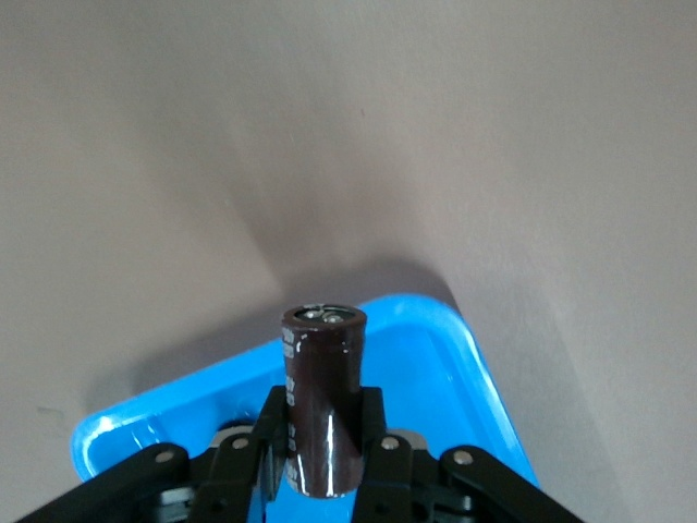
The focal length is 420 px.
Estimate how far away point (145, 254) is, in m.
0.253
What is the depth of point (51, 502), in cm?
9.2
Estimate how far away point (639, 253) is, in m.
0.214
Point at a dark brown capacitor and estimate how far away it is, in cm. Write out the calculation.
Pixel: (322, 399)
Edges: (320, 498), (324, 304)
Span in pixels = sqrt((324 - 320)^2 + (498 - 304)^2) = 194 px
Actual span: about 6.5 cm
Distance = focal length * actual span / span in pixels = 420 * 6.5 / 194 = 14.1 cm
